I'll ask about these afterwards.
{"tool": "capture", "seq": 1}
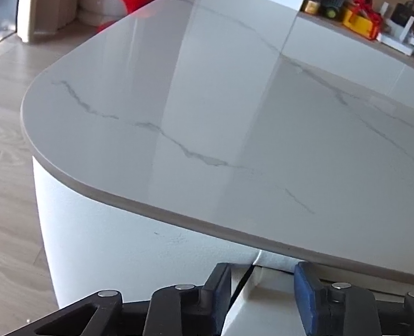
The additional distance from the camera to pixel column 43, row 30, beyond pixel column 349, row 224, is one hundred five centimetres.
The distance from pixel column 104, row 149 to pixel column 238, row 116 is eight centimetres.
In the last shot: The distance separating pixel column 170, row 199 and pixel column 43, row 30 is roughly one hundred thirty-five centimetres.
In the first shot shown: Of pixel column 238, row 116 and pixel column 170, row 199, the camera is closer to pixel column 170, row 199.
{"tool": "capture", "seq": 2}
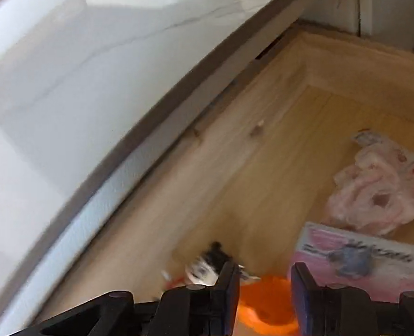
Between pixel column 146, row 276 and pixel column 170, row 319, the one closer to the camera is pixel column 170, row 319.
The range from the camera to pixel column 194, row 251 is twenty-five centimetres.
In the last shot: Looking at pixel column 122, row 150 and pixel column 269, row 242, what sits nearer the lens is pixel column 122, row 150.
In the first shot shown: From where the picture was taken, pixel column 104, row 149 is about fifteen centimetres away.
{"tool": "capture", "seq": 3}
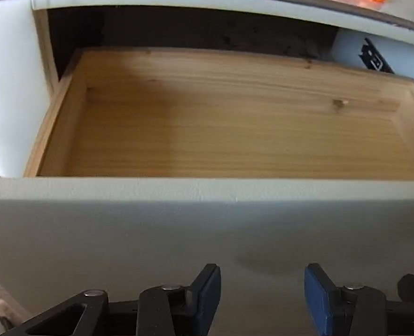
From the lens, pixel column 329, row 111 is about forty-two centimetres away.
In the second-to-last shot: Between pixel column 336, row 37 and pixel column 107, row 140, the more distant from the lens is pixel column 336, row 37.
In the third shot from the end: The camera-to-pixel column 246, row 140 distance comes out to eighteen centimetres.
